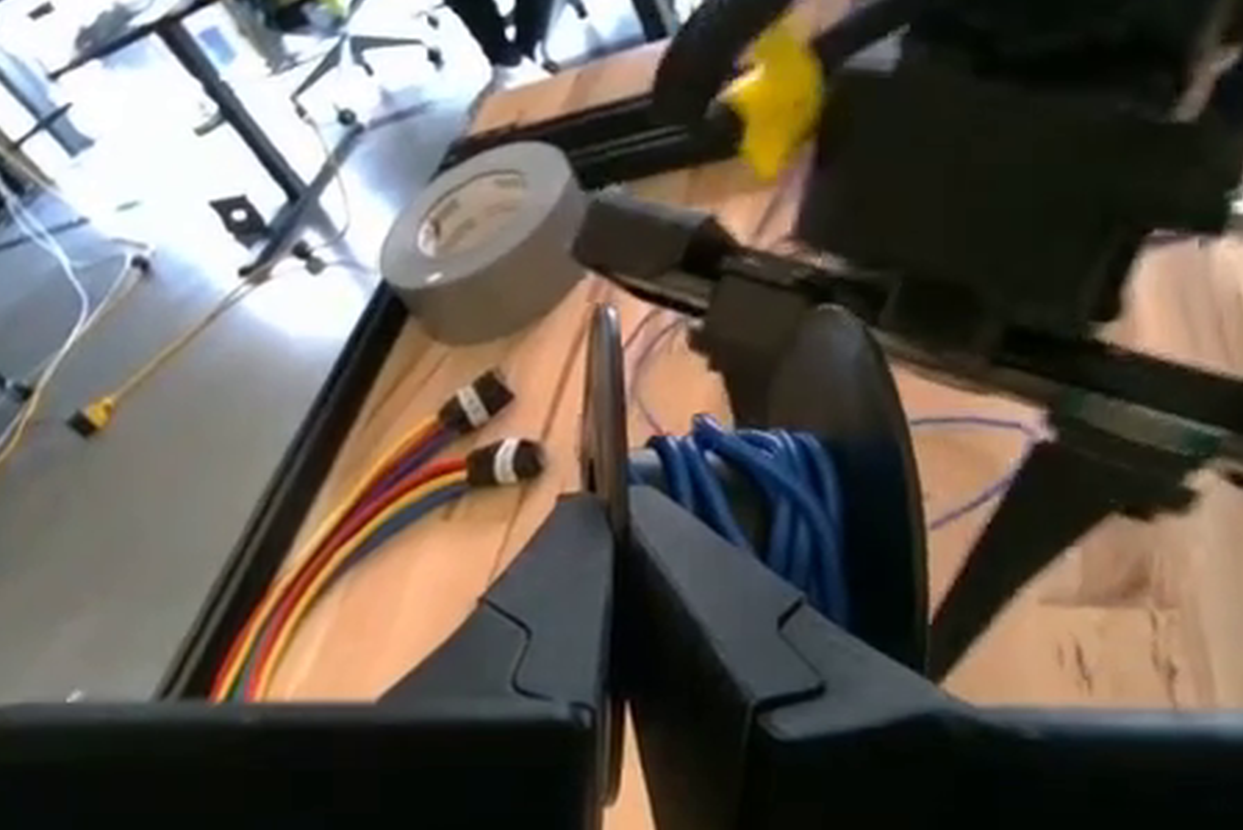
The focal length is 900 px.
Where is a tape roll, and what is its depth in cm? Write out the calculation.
Location: (484, 270)
Opposite edges: (400, 295), (583, 195)
Size in the image = sqrt((583 - 400)**2 + (295 - 195)**2) = 209 px
Real size ~ 12.6 cm
Depth = focal length * real size / size in the image = 900 * 12.6 / 209 = 54.3 cm
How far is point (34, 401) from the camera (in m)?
3.00
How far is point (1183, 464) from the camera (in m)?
0.17
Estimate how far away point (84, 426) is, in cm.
264.3
